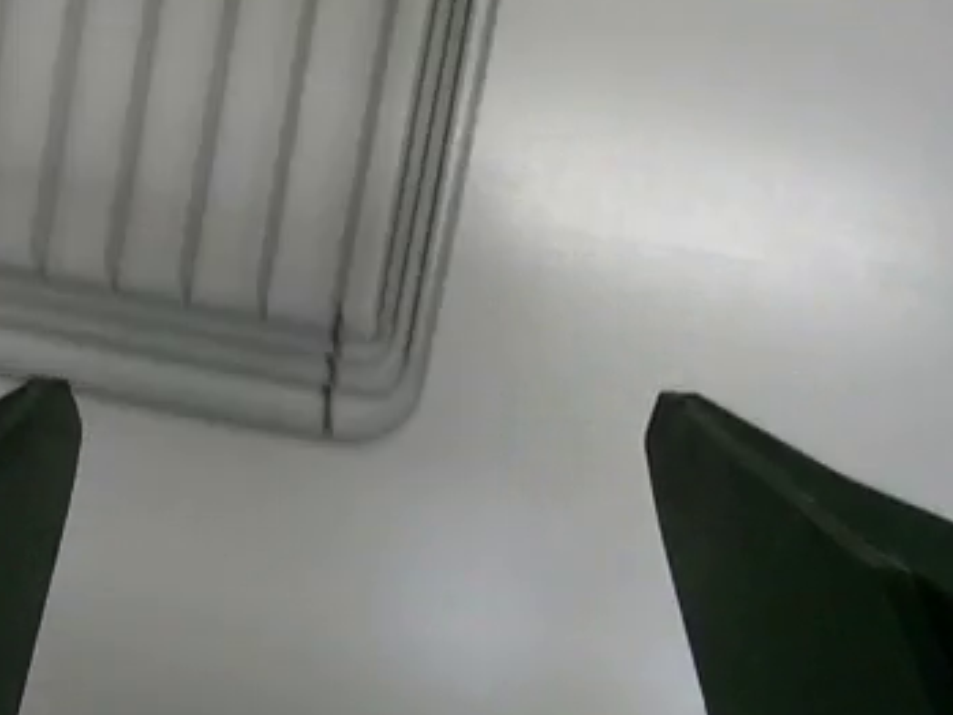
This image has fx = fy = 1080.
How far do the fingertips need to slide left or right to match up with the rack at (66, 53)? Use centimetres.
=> left 11.6 cm
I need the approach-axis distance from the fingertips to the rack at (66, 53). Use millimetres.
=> 257 mm
